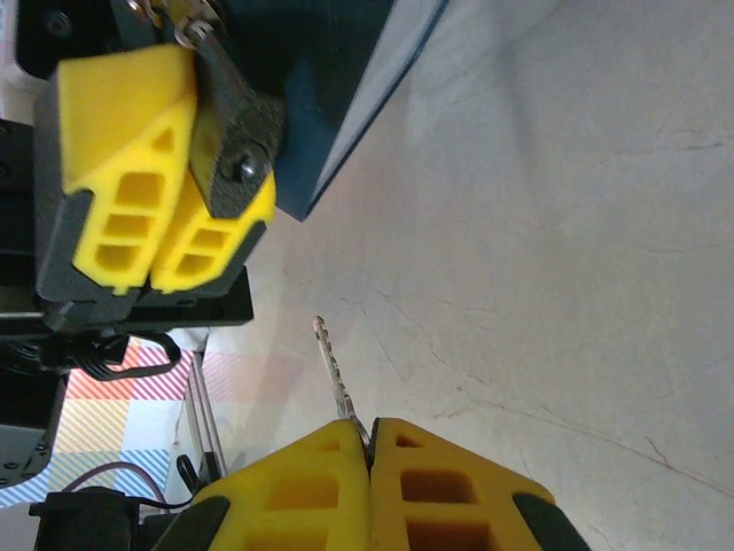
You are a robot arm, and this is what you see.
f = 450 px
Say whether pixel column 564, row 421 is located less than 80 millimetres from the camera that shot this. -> nope
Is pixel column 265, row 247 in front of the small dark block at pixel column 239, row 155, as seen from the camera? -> nope
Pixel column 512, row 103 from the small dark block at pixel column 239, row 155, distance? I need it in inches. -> 4.9
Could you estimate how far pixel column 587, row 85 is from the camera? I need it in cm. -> 14.6
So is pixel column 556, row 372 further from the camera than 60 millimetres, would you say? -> yep
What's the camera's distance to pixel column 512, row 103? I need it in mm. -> 175
